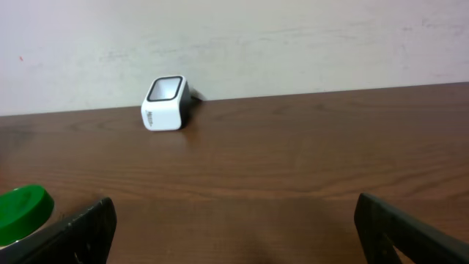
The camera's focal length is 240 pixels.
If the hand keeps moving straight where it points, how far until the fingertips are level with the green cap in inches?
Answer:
Approx. 4.9in.
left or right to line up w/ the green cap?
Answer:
Hmm, left.
